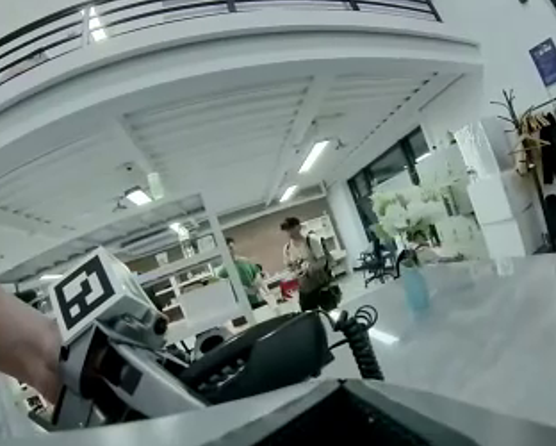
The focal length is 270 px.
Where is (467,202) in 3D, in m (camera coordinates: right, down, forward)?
(2.063, -0.261, 2.495)

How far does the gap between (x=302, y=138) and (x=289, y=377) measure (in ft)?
11.883

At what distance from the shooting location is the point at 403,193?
1.496ft

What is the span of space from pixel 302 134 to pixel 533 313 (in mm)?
3433

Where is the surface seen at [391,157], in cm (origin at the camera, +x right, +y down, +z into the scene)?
(168.1, -102.2, 381.4)

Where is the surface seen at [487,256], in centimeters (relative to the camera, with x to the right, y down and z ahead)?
(225.4, 34.1, 235.1)

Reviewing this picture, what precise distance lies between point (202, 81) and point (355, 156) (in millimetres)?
2766

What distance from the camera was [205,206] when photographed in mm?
1683

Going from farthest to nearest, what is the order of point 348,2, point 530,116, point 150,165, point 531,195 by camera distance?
point 150,165 > point 348,2 > point 531,195 > point 530,116

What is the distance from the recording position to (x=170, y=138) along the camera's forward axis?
2812 mm

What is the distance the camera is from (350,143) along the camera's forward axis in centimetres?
401.4

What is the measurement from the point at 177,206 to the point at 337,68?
1.715m

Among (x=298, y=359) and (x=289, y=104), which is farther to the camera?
(x=289, y=104)

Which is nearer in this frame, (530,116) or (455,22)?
(530,116)

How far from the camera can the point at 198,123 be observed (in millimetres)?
2740

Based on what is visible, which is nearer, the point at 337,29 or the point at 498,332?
the point at 498,332

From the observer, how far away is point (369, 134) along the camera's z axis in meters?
3.977

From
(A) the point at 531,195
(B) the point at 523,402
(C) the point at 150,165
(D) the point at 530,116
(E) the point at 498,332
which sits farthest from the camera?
(C) the point at 150,165

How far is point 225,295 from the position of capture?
5.598 feet

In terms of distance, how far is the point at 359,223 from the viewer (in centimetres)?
384.0

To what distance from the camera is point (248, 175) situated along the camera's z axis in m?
4.232

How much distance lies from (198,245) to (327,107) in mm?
2333

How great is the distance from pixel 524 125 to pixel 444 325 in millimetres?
2508
